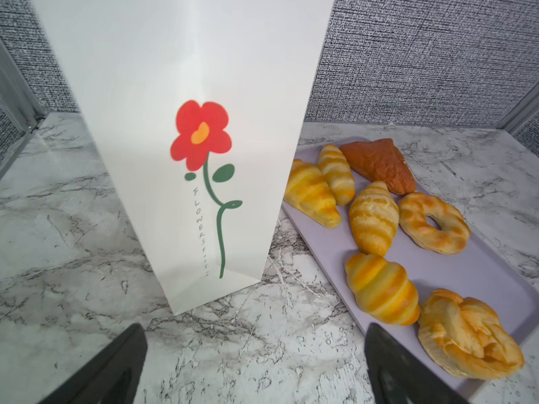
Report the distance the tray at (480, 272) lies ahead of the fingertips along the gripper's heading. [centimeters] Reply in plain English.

Projected onto the approach axis, the distance from the fingertips to the tray at (480, 272) comes to 19.3 centimeters.

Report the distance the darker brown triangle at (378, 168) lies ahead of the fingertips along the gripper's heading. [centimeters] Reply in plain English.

Projected onto the approach axis, the distance from the fingertips to the darker brown triangle at (378, 168) comes to 32.3 centimeters.

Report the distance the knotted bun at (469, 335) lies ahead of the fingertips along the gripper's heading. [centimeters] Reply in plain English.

Projected onto the approach axis, the distance from the fingertips to the knotted bun at (469, 335) comes to 9.0 centimeters.

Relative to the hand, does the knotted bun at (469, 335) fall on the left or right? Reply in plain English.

In the photo, the knotted bun at (469, 335) is found to the right of the gripper.

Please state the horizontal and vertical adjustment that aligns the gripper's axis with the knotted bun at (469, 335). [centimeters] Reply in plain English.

Aligning the claw with the knotted bun at (469, 335) in the tool frame takes 22.7 centimeters to the right and 13.0 centimeters down.

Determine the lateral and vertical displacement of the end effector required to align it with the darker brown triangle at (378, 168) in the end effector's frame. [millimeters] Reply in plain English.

The sideways and vertical offset from the gripper's axis to the darker brown triangle at (378, 168) is 226 millimeters to the right and 34 millimeters down.

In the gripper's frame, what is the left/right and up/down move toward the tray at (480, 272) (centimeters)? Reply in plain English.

To line the gripper up with the tray at (480, 272) in its own frame, it should move 34.0 centimeters to the right and 14.4 centimeters down.

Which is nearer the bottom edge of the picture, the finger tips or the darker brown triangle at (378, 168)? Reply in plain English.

The finger tips are nearer the bottom of the picture than the darker brown triangle at (378, 168).

